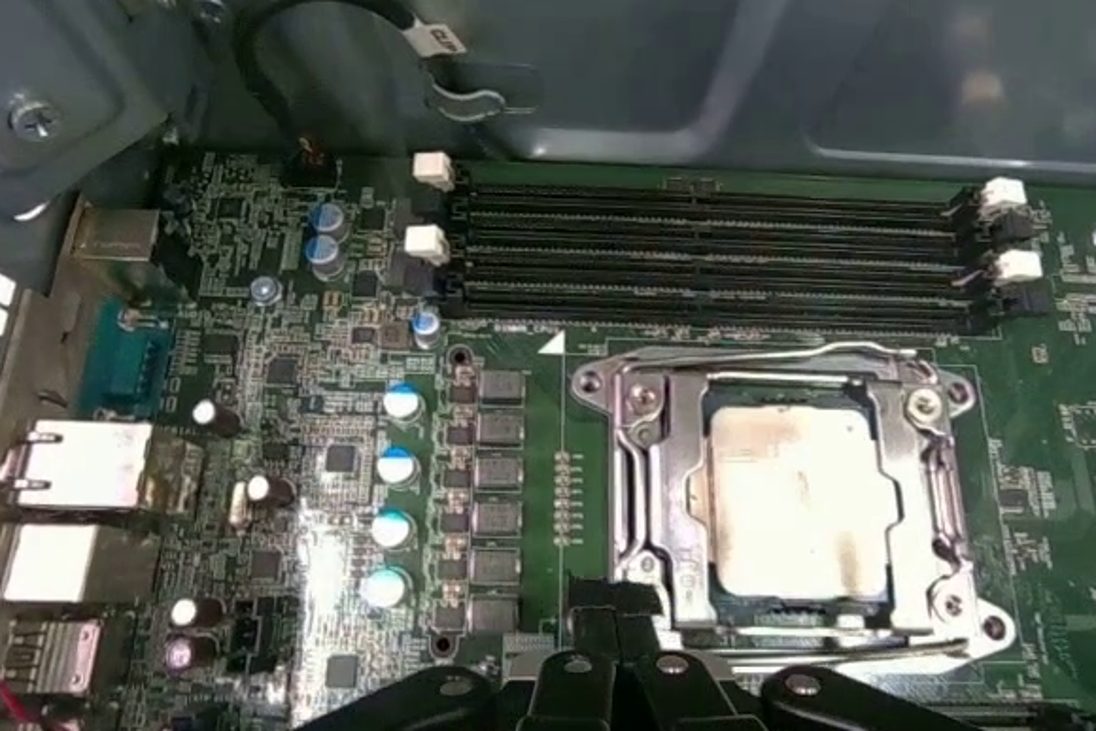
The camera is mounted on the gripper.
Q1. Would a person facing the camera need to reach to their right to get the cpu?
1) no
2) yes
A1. 1

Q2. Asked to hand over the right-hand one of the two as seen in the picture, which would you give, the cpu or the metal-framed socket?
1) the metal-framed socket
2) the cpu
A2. 2

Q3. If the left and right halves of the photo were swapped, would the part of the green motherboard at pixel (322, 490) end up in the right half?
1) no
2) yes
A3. 2

